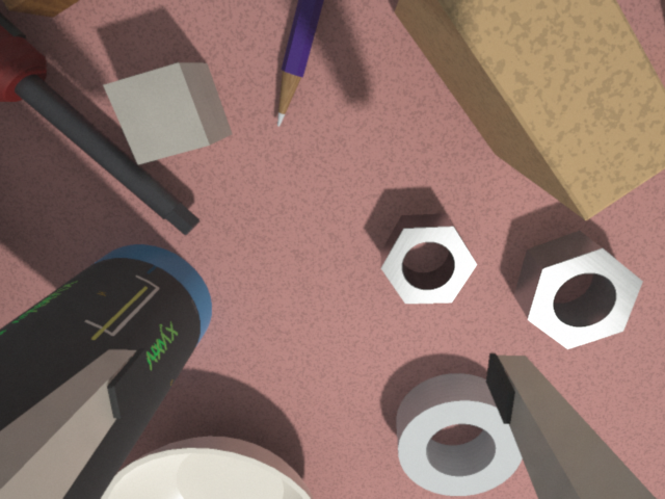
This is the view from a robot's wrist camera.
Question: What's the distance from my viewpoint to the screwdriver located at x=22, y=77?
Answer: 16.1 centimetres

Question: For this image, determine the depth of the nut located at x=435, y=280.
Answer: 18.5 centimetres

Question: Tell me how far into the scene the bottle located at x=61, y=345 sits, measured from the camera.
Answer: 13.4 centimetres

Question: Find the distance between the box located at x=555, y=92 and the camera.
Answer: 8.7 centimetres

Question: Depth check: which is nearer the camera, the surface at x=184, y=219 or the surface at x=608, y=435?
Answer: the surface at x=184, y=219

